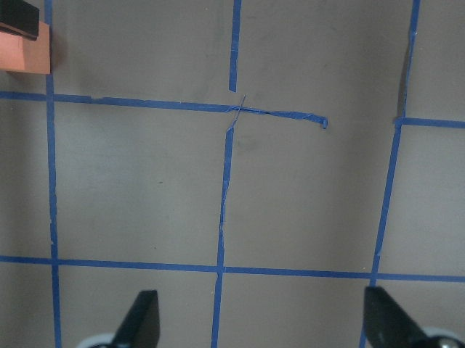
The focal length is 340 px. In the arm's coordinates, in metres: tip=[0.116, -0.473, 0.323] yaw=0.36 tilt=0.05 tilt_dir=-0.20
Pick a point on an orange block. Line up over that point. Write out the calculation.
Orange block: at (22, 54)
Where the gripper would land: (234, 185)
Gap right in the picture ≈ -0.242 m
Gap up in the picture ≈ 0.171 m
Picture right, in the arm's axes = (cos(yaw), sin(yaw)) = (cos(0.36), sin(0.36)) = (0.936, 0.352)
Picture up, in the arm's axes = (-sin(yaw), cos(yaw)) = (-0.352, 0.936)
Move = gap right * picture right + gap up * picture up = -0.242 * (0.936, 0.352) + 0.171 * (-0.352, 0.936) = (-0.287, 0.075) m
Goal = tip + move = (0.116, -0.473) + (-0.287, 0.075) = (-0.171, -0.398) m
Distance to move = sqrt((-0.287)^2 + 0.075^2) = 0.297 m
Lined up before the move (within 0.02 m)? 0.297 >= 0.02, so no
